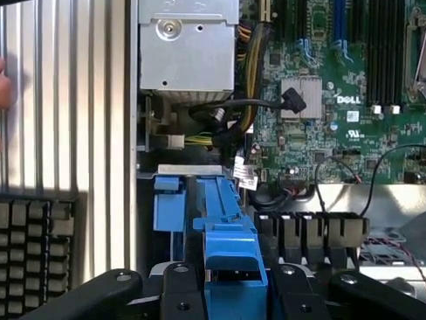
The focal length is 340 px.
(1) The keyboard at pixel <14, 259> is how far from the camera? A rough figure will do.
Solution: Relative to the camera, the keyboard at pixel <14, 259> sits at a depth of 36 centimeters.
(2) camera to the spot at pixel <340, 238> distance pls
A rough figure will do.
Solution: The spot at pixel <340, 238> is at a depth of 32 centimeters.
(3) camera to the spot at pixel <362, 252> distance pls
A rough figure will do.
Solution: Relative to the camera, the spot at pixel <362, 252> sits at a depth of 35 centimeters.
